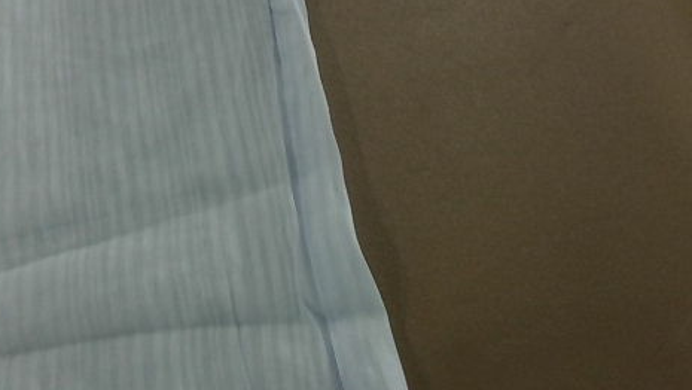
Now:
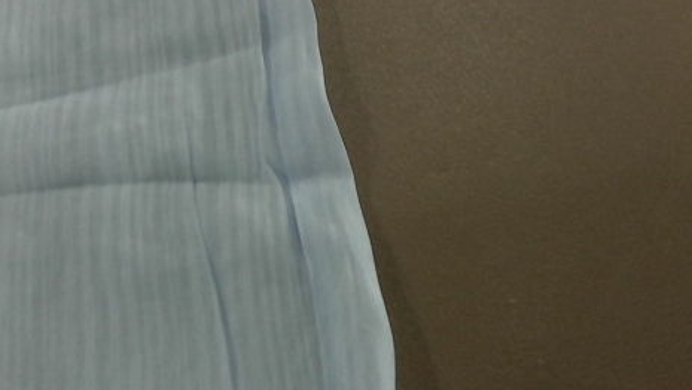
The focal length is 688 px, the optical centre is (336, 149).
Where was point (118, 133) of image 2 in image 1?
[162, 278]
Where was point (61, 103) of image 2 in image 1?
[106, 249]
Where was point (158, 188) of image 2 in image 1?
[204, 333]
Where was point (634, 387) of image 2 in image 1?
out of view
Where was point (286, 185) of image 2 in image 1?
[324, 327]
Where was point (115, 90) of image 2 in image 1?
[155, 233]
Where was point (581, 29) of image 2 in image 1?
[593, 150]
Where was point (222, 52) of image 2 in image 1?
[253, 191]
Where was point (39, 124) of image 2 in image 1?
[87, 272]
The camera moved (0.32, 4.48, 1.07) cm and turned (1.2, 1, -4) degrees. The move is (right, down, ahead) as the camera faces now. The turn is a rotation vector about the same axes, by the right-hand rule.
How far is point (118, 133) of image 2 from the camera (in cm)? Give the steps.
Match in image 1: (162, 278)
Lens distortion: small
Without the rotation = (162, 278) rotated by (-1.2, -1, 4) degrees = (139, 281)
Parallax in y = 281 - 133 = 148 px
Pixels from centre = 281 - 149 = 132 px
Depth = (focal length * move down - pixels from centre * move ahead) / parallax = (688 * 4.48 - 132 * 1.07) / 148 = (3082.24 - 141.24) / 148 = 2941 / 148 = 19.9 cm
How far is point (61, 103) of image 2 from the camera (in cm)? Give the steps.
Match in image 1: (106, 249)
Lens distortion: small
Without the rotation = (106, 249) rotated by (-1.2, -1, 4) degrees = (85, 248)
Parallax in y = 248 - 103 = 145 px
Pixels from centre = 248 - 149 = 99 px
Depth = (focal length * move down - pixels from centre * move ahead) / parallax = (688 * 4.48 - 99 * 1.07) / 145 = (3082.24 - 105.93) / 145 = 2976.31 / 145 = 20.5 cm
